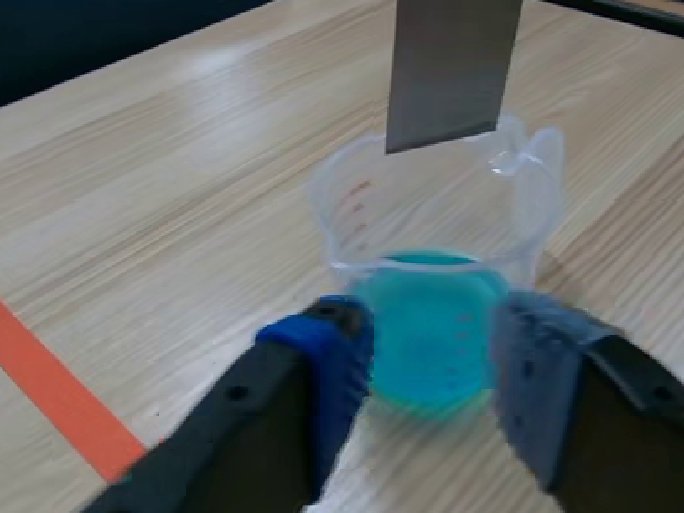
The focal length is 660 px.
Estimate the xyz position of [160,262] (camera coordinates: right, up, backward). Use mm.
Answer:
(-97, -4, -359)

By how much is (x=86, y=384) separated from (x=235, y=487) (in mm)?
229

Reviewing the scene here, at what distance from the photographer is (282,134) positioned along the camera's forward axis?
1.485 ft

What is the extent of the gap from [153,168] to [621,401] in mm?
378

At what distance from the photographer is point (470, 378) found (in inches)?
10.51

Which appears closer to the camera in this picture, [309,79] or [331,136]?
[331,136]

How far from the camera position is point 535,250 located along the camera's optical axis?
24.3cm

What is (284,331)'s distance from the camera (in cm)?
12.1

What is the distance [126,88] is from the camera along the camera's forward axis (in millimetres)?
519

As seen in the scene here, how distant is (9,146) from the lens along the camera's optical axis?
0.462 meters

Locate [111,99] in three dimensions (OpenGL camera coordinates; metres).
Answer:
(-0.171, 0.116, -0.506)

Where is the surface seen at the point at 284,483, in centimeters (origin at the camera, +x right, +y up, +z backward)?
(-1.0, -3.9, -11.2)

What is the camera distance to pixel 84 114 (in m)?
0.490

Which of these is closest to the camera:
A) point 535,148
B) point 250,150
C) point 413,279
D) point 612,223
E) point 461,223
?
point 413,279

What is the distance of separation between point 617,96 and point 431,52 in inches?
12.95

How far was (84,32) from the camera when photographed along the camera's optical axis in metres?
0.575

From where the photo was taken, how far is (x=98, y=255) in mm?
367

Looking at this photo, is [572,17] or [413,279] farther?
[572,17]

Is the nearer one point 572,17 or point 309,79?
point 309,79

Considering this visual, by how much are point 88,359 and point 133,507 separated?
0.809ft

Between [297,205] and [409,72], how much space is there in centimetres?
19.7

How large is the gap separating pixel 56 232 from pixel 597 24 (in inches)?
18.37

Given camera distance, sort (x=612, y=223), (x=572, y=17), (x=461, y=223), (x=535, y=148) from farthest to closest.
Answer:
(x=572, y=17)
(x=612, y=223)
(x=461, y=223)
(x=535, y=148)
